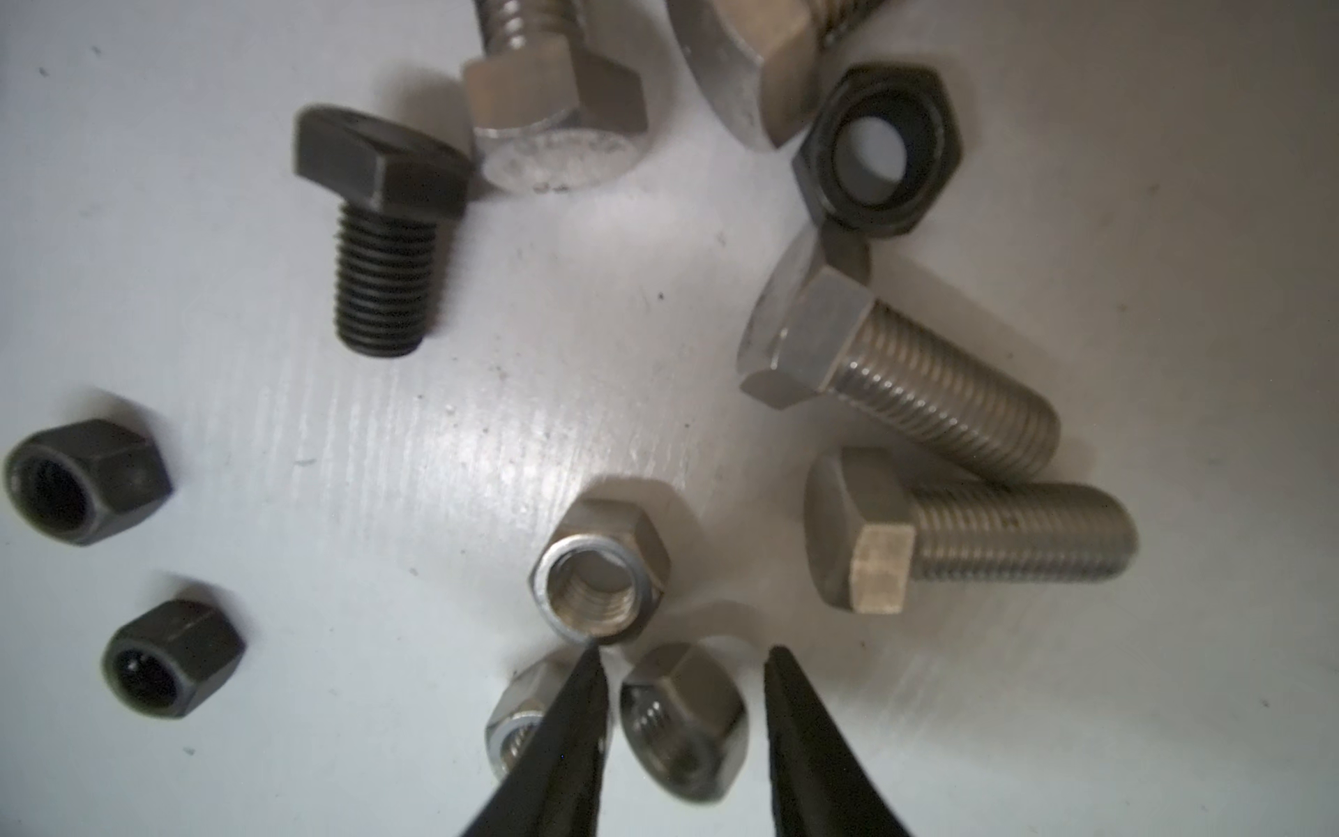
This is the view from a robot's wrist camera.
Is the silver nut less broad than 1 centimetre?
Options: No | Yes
No
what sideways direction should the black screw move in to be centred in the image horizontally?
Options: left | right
right
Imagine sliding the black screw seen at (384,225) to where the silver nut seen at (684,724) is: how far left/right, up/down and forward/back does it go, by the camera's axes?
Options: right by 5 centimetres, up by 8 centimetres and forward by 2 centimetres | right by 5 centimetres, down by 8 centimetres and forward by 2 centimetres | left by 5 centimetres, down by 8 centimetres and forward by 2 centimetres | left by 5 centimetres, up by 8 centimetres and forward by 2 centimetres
right by 5 centimetres, down by 8 centimetres and forward by 2 centimetres
